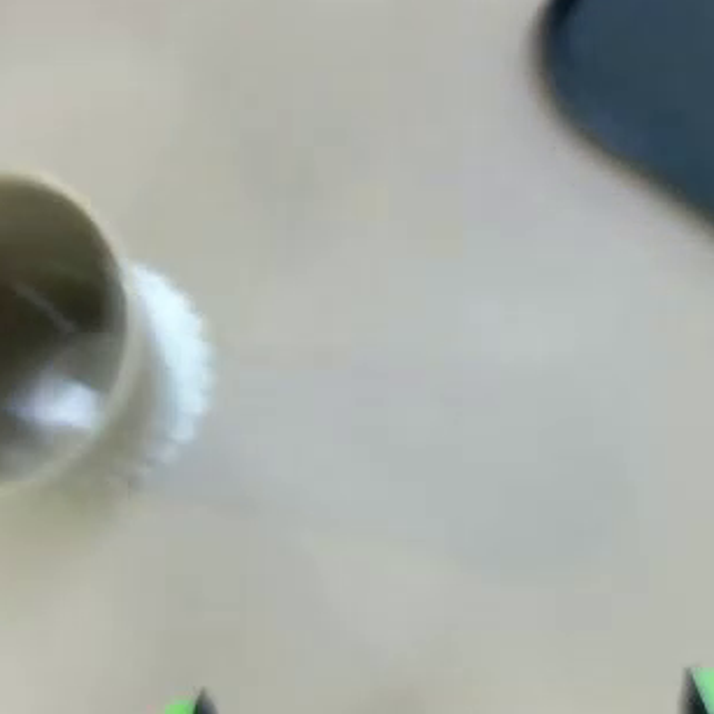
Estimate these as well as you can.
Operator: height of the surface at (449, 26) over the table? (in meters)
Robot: Its height is 0.000 m.
